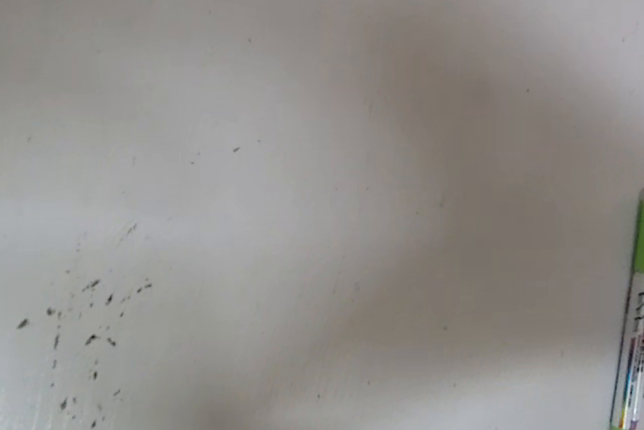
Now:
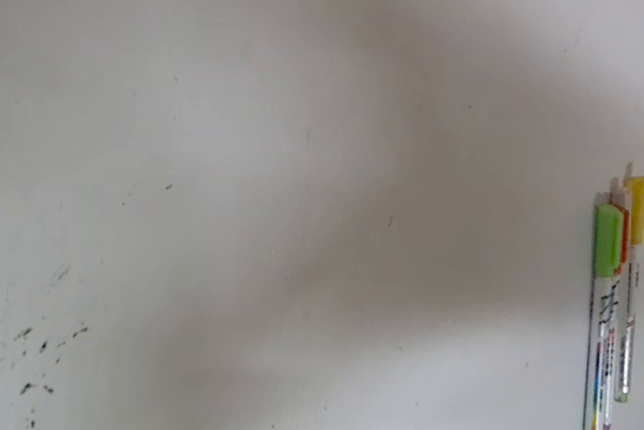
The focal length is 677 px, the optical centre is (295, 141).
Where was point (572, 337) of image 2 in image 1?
[607, 331]
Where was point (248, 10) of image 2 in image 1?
out of view
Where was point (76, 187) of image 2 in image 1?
[149, 143]
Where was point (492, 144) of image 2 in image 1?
[546, 130]
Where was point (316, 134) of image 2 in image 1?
[380, 106]
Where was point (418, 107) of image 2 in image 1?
[478, 87]
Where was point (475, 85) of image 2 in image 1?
[535, 69]
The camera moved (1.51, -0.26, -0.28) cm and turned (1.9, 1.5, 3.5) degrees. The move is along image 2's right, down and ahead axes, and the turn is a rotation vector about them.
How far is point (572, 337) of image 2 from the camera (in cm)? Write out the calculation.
Match in image 1: (607, 331)
Lens distortion: small, but non-square pixels can throw off triangulation
Depth by eye ≈ 40.2 cm
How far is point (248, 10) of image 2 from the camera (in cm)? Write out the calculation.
Match in image 1: out of view, so can't triangulate
Depth by eye ≈ 21.1 cm
